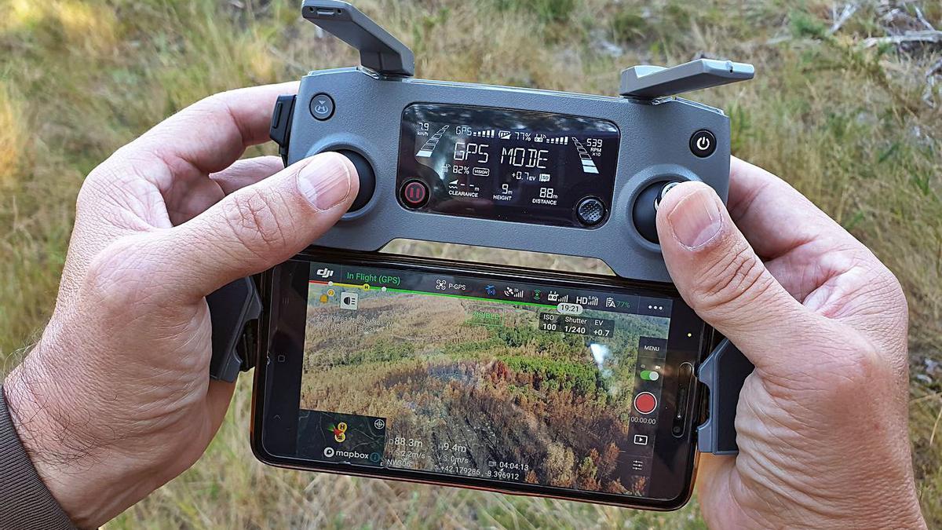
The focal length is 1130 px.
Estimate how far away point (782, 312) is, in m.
0.363
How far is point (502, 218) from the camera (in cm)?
39.3
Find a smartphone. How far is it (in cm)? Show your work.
Location: (481, 378)
Edges: (263, 352), (700, 401)
Size in the image = sqrt((700 - 263)^2 + (401 - 352)^2) = 440 px
Actual size: about 15.9 cm
Distance = focal length * actual size / size in the image = 1130 * 15.9 / 440 = 40.8 cm
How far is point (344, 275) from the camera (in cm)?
40.5
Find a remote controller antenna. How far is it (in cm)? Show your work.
Location: (682, 78)
Edges: (622, 85), (754, 69)
Size in the image = sqrt((754 - 622)^2 + (85 - 69)^2) = 133 px
Actual size: about 4.3 cm
Distance = focal length * actual size / size in the image = 1130 * 4.3 / 133 = 36.5 cm
